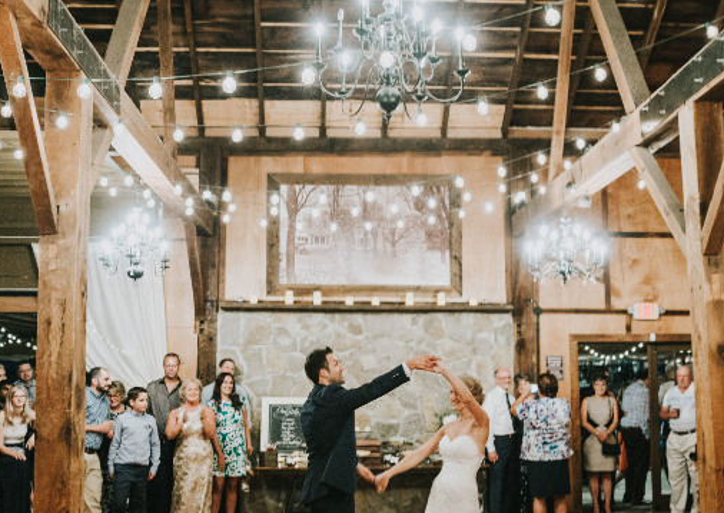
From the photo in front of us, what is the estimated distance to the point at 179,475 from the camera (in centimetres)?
728

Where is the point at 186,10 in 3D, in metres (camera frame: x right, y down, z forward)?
(-1.79, -2.51, 7.93)

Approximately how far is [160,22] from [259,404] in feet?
13.7

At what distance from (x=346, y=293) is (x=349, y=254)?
465 mm

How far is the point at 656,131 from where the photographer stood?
5261mm

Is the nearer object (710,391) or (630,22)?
(710,391)

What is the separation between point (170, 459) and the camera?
7.44m

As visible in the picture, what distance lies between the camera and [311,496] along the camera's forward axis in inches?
160

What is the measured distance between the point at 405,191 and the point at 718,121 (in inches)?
194

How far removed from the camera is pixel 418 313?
893 centimetres

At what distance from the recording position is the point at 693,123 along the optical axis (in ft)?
14.9

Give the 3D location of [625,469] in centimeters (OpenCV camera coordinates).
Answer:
(329, 265, 925)

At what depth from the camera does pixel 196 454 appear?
735 cm

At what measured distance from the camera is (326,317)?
8.92 m

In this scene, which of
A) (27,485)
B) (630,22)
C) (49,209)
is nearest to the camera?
(49,209)

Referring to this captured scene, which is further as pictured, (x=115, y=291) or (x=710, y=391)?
(x=115, y=291)

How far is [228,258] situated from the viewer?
9.06 meters

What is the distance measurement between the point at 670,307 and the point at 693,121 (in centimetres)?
510

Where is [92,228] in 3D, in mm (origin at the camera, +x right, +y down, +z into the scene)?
(-3185, -326, 9115)

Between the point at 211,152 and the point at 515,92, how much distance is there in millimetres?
3683

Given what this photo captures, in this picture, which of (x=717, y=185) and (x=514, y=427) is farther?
(x=514, y=427)

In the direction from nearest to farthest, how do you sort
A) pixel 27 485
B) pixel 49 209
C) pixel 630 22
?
pixel 49 209 → pixel 27 485 → pixel 630 22

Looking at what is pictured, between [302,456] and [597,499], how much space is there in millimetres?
3350
